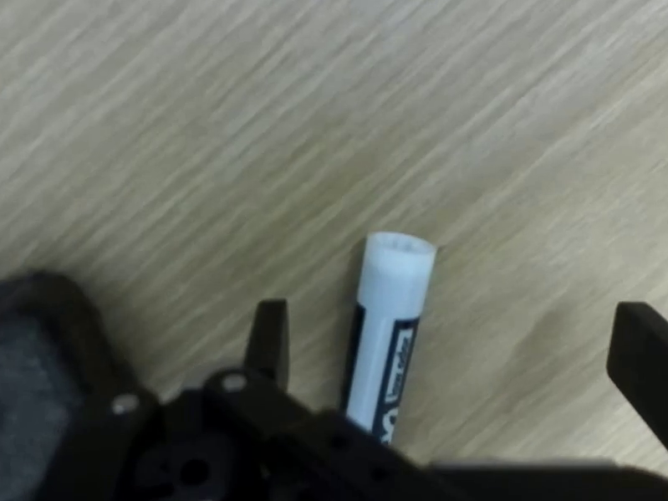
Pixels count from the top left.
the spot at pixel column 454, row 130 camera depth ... 16.2 centimeters
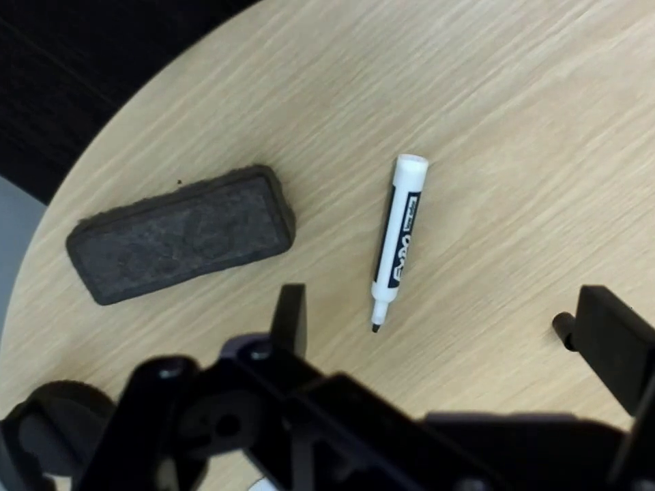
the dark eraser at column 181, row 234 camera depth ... 28.5 centimeters
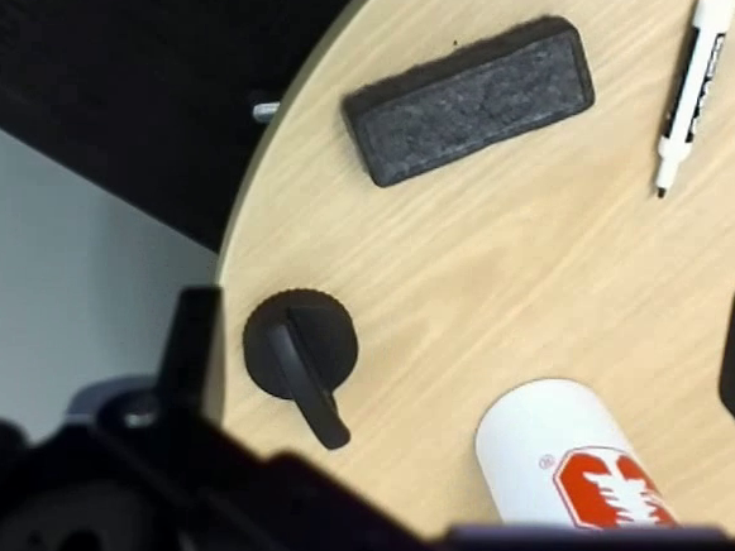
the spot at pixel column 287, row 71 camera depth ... 127.6 centimeters
